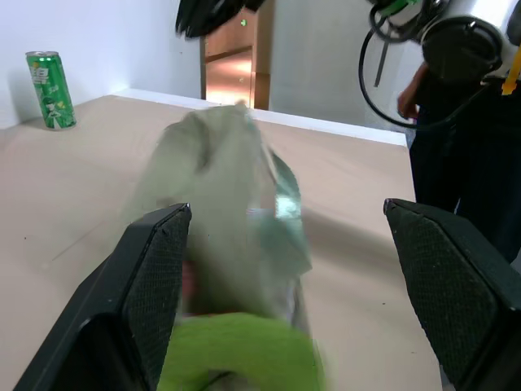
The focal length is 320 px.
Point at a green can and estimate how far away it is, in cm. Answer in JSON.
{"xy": [50, 90], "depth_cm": 58.5}
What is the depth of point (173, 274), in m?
0.084
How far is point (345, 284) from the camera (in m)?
0.337
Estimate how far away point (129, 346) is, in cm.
6.1
